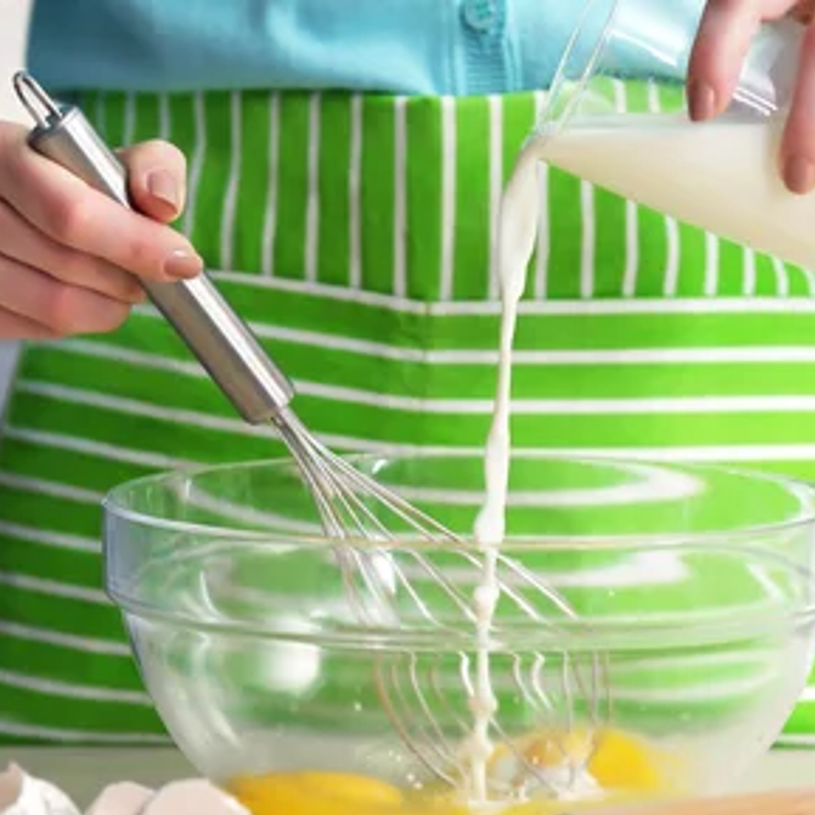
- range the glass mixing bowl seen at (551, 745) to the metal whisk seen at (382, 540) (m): 0.10
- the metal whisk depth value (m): 1.30
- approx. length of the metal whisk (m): 0.30
